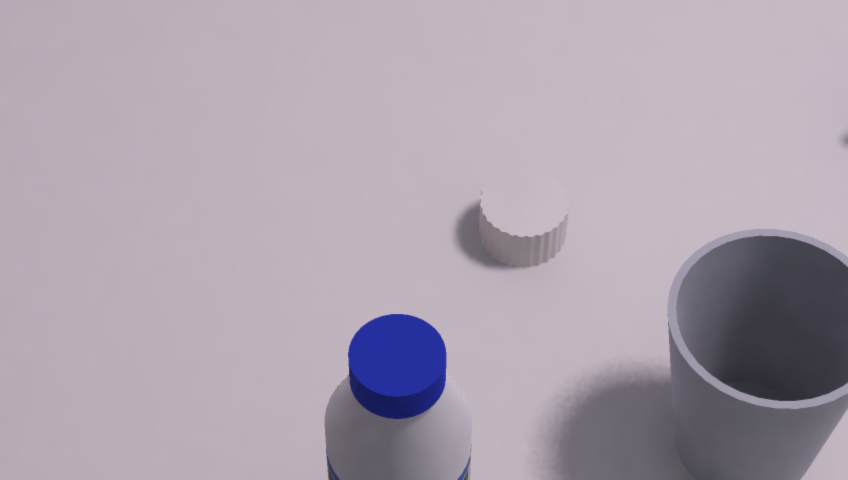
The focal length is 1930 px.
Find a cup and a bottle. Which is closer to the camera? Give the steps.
Cup: at (760, 347), depth ~ 71.1 cm
Bottle: at (398, 408), depth ~ 58.3 cm
Depths: 58.3 < 71.1
Closer to the camera: bottle
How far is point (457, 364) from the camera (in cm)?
73.5
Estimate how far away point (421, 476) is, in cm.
60.3
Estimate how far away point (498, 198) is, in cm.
75.7
